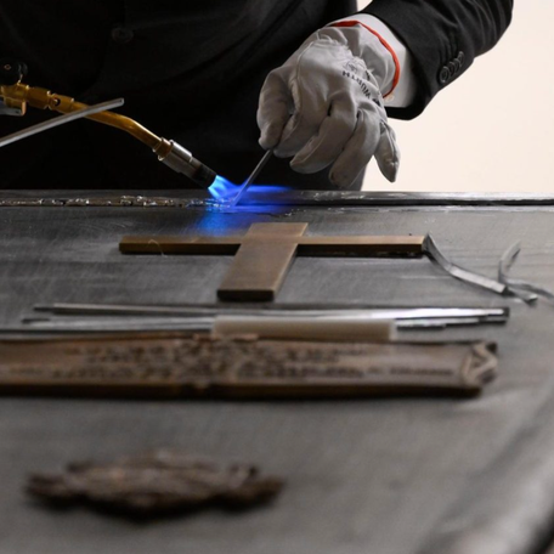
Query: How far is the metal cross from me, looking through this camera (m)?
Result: 1.57
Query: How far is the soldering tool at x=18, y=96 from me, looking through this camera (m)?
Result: 1.81
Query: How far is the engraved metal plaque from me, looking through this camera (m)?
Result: 1.31
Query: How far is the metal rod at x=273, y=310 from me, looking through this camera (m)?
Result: 1.45
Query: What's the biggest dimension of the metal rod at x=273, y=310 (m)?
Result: 0.36
